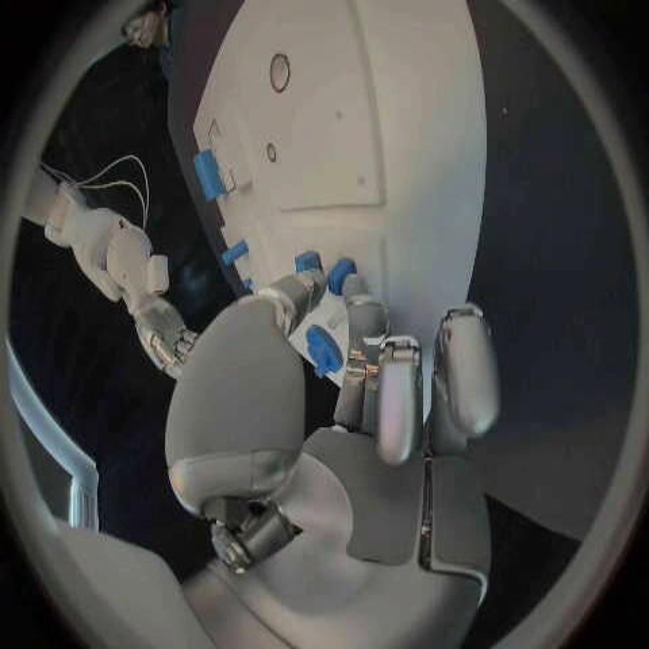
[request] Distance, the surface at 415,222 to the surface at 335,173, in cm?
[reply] About 5.0 cm
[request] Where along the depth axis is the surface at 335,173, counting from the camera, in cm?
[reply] About 9.1 cm
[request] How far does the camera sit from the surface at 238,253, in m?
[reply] About 0.231 m
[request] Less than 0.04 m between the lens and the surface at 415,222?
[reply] No
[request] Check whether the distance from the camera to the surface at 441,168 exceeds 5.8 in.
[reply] No
